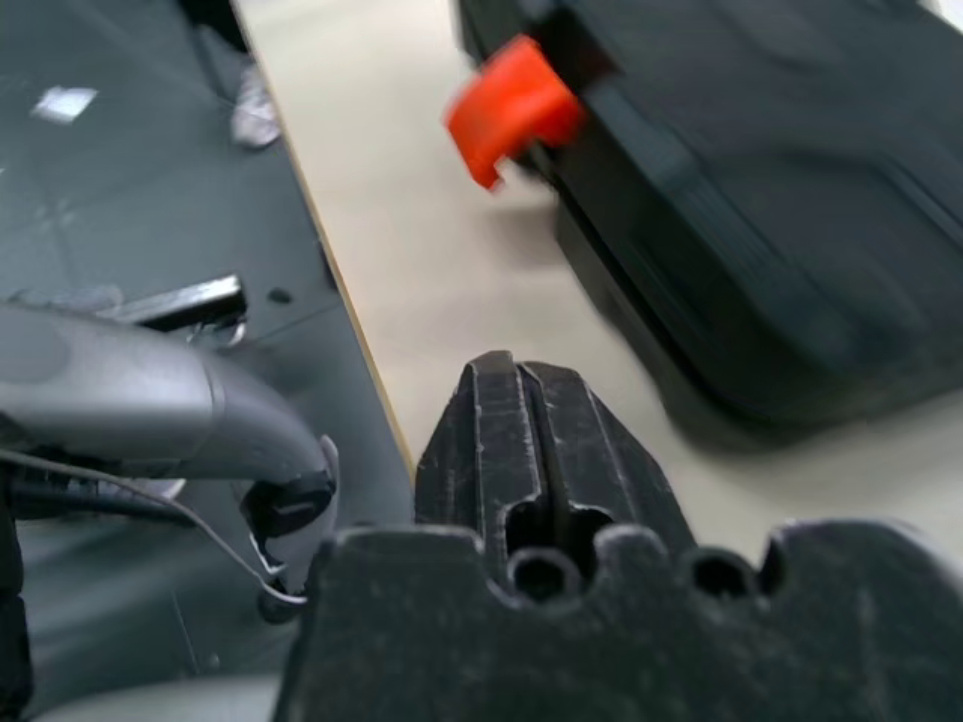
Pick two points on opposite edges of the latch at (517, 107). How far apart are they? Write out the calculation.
True size ≈ 3.6 cm
Edges: (459, 150), (559, 77)
Size in the image = √((559 − 459)² + (150 − 77)²) = 124 px
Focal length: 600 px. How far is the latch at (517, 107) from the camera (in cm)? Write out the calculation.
Distance = focal length × true size / size in the image = 600 × 3.6 / 124 = 17.4 cm
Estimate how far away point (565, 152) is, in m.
0.184
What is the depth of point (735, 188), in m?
0.155
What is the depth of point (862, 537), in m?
0.063
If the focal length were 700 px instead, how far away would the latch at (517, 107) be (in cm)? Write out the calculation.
Distance = focal length × true size / size in the image = 700 × 3.6 / 124 = 20.3 cm
